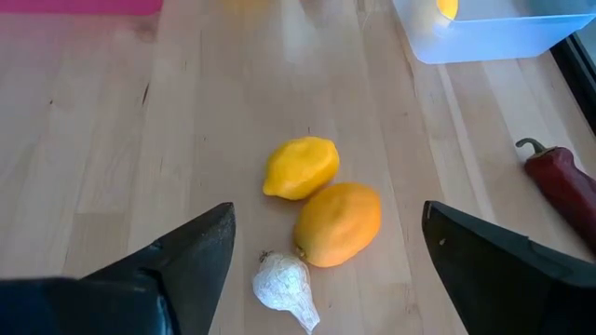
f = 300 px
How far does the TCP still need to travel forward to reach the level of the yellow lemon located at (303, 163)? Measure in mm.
I'd say 131 mm.
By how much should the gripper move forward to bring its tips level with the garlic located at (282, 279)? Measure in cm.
7 cm along the approach axis.
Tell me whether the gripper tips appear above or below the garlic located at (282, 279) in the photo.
In the photo, the gripper tips are above the garlic located at (282, 279).
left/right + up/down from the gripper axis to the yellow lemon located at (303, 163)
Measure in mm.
It's 6 mm to the left and 27 mm down.
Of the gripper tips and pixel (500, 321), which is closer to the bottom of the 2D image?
Pixel (500, 321) is nearer the bottom of the 2D image than the gripper tips.
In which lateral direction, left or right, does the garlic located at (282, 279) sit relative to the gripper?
Left, that's it.
